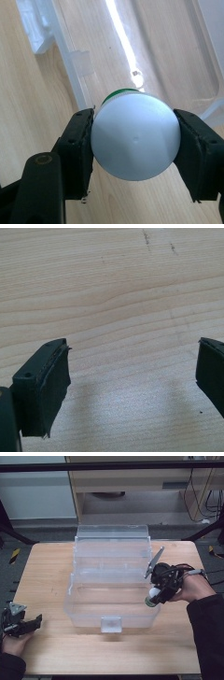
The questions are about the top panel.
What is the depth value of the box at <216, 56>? 27.7 cm
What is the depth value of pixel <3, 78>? 27.1 cm
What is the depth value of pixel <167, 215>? 27.6 cm
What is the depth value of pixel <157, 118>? 8.7 cm
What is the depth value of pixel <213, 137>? 7.4 cm
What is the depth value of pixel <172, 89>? 27.6 cm
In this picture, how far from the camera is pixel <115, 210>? 27.5 cm
